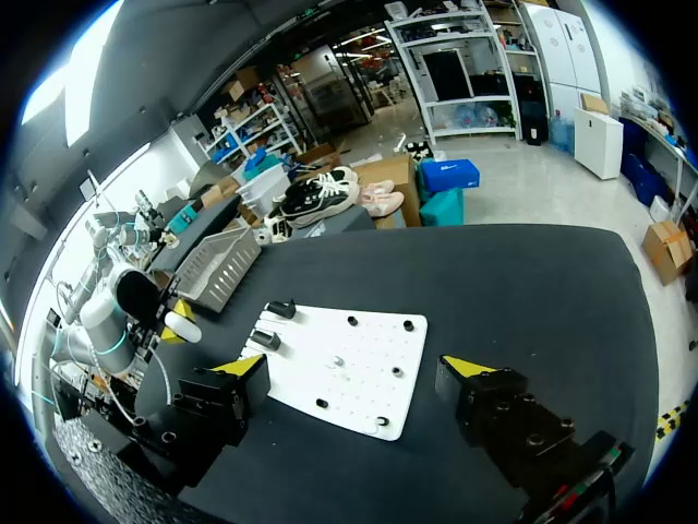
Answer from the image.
Seen from the camera, which is farther off, the spot at pixel <202, 200> or the board at <360, 366>?
=> spot at pixel <202, 200>
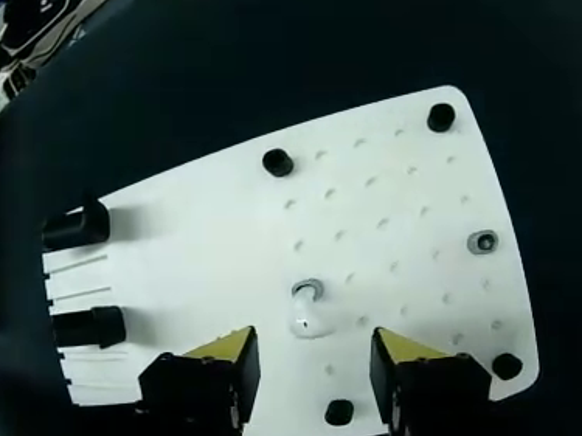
Seen from the camera, which is farther off, the spot at pixel <83, 253> or the spot at pixel <449, 13>?
=> spot at pixel <83, 253>
